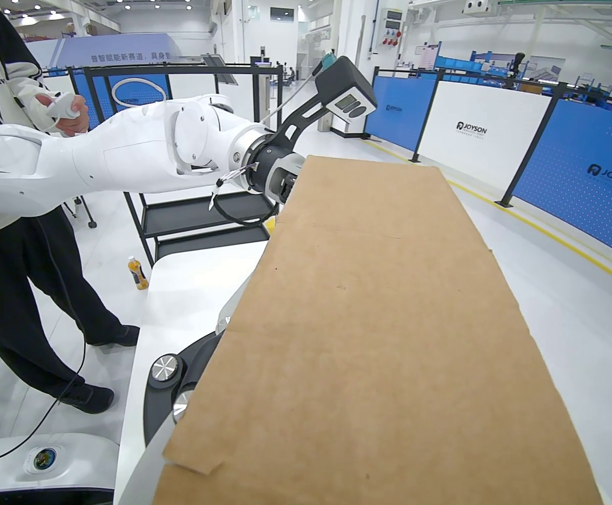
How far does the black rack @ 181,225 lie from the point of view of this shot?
~1.15m
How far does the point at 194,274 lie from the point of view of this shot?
~0.55m
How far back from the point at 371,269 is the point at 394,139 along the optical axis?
~3.68m
